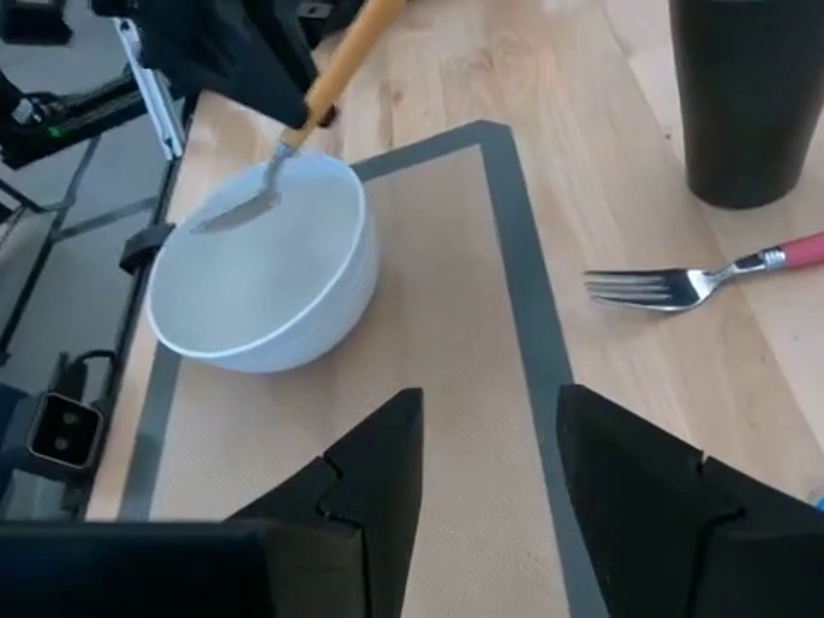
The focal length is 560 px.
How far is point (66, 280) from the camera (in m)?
2.037
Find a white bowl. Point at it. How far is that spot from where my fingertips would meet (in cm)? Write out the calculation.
Where the fingertips would meet: pixel (488, 407), depth ≈ 10.9 cm
White bowl: pixel (263, 285), depth ≈ 40.1 cm
Forward = object depth − fingertip depth = 40.1 − 10.9 = 29.2 cm
Right of the fingertips ≈ -13.3 cm
Down from the fingertips ≈ -3.8 cm
Total distance = √(forward² + right² + down²) = √(29.2² + (-13.3)² + (-3.8)²) = 32.3 cm
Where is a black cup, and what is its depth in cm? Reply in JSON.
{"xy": [759, 48], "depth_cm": 22.7}
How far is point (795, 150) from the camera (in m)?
0.279
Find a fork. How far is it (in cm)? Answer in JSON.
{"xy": [675, 289], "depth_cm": 29.5}
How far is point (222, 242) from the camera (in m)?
0.390
